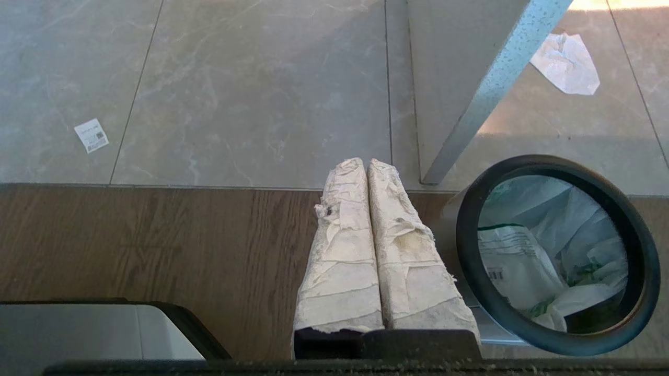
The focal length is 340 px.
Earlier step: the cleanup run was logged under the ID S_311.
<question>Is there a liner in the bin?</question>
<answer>Yes, the bin has a thin plastic liner.</answer>
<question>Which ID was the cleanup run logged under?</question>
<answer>S_311</answer>
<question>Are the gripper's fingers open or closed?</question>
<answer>The fingers are closed, or very nearly so.</answer>
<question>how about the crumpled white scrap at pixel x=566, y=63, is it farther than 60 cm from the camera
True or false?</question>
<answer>true</answer>
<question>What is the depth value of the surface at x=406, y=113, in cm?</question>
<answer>79.8</answer>
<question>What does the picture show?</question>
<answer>A gripper with two fingers wrapped in pale, worn tape points over a wood and grey tile floor, with a round lined bin on the right and a few pale scraps lying around.</answer>
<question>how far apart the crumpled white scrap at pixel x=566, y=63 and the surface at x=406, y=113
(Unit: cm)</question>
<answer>46.4</answer>
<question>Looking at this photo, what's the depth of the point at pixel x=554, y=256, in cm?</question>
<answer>44.9</answer>
